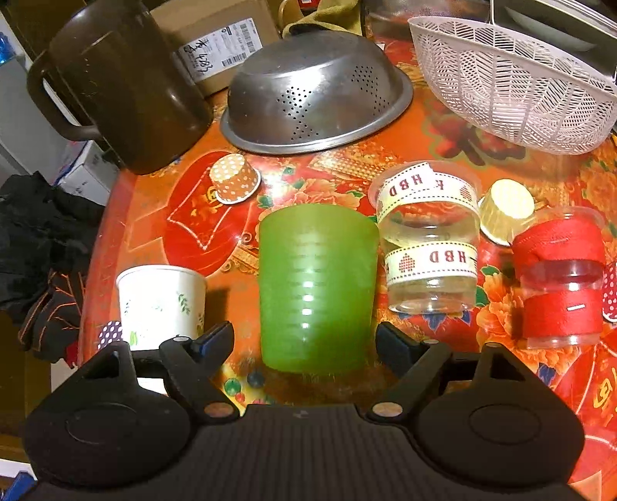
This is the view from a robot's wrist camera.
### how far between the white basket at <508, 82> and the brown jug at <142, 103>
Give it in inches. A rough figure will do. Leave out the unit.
15

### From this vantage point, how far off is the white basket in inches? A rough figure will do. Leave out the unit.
6

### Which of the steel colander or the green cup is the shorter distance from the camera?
green cup

